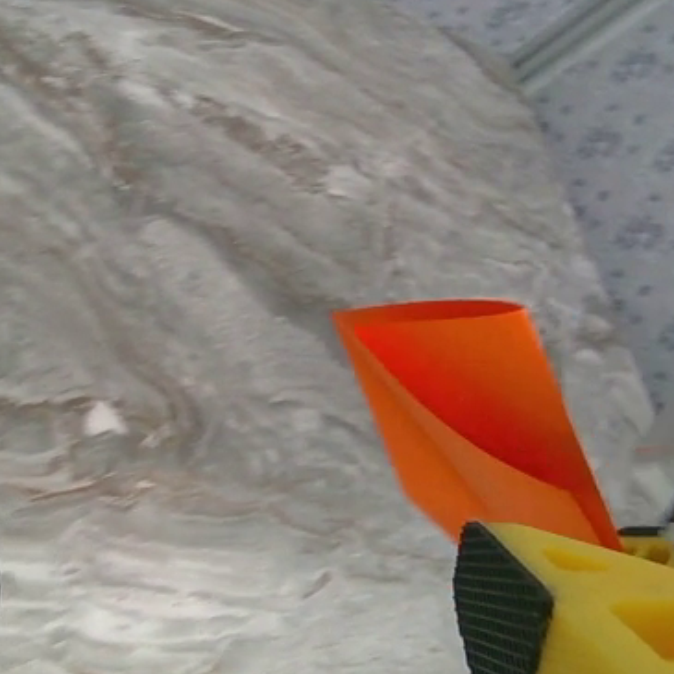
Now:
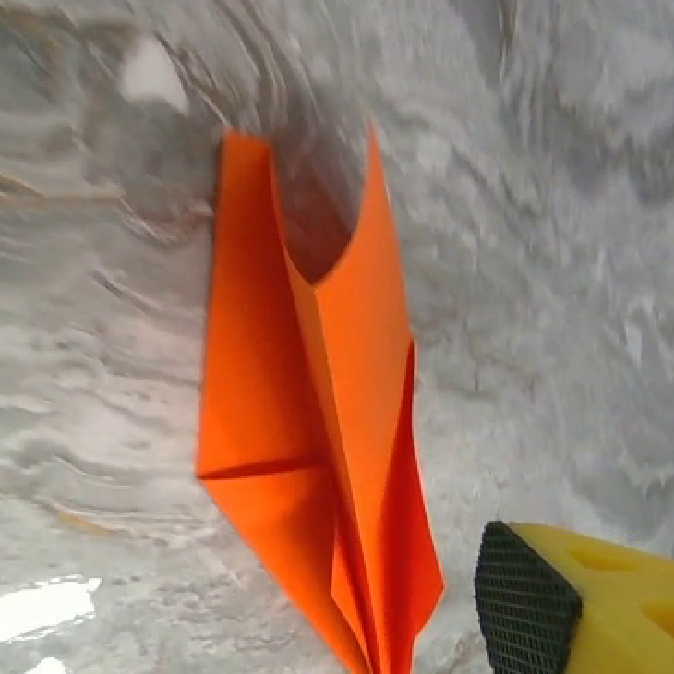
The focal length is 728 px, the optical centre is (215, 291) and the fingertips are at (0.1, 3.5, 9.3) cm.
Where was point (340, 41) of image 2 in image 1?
[219, 371]
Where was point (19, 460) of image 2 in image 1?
[51, 639]
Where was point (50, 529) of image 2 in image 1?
out of view
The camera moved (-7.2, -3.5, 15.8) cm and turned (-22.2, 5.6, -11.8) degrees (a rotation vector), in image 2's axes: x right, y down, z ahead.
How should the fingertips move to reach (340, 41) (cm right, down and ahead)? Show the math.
Match in image 1: (219, 371)
Lens distortion: small
With the camera's turn undone = (219, 371) rotated by (22.2, -5.6, 11.8) degrees = (159, 76)
Shift in x = 159 - 340 = -181 px
Pixels from centre = 159 - 215 = -56 px
Depth = (focal length * move right - pixels from centre * move ahead) / shift = (728 * (-7.2) - (-56) * 15.8) / (-181) = (-5241.6 - (-884.8)) / (-181) = -4356.8 / (-181) = 24.1 cm
Right of the camera = (x - centre x) * depth / focal length = (340 - 215) * 24.1 / 728 = 4.1 cm
Down from the camera = (y - centre y) * depth / focal length = (41 - 291) * 24.1 / 728 = -8.3 cm
Offset = (right, down, depth) - fingertips = (4.1, -8.3, 24.1) - (0.1, 3.5, 9.3) = (4.0, -11.8, 14.8) cm
Between the fingers? no
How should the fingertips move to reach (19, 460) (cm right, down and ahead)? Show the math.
Match in image 1: (51, 639)
Lens distortion: small
With the camera's turn undone = (51, 639) rotated by (22.2, -5.6, 11.8) degrees = (-44, 296)
Shift in y = 296 - 460 = -164 px
Pixels from centre = 296 - 291 = 5 px
Depth = (focal length * move down - pixels from centre * move ahead) / shift = (728 * (-3.5) - 5 * 15.8) / (-164) = (-2548 - 79) / (-164) = -2627 / (-164) = 16.0 cm
Right of the camera = (x - centre x) * depth / focal length = (19 - 215) * 16.0 / 728 = -4.3 cm
Down from the camera = (y - centre y) * depth / focal length = (460 - 291) * 16.0 / 728 = 3.7 cm
Offset = (right, down, depth) - fingertips = (-4.3, 3.7, 16.0) - (0.1, 3.5, 9.3) = (-4.4, 0.2, 6.7) cm
Between the fingers? no
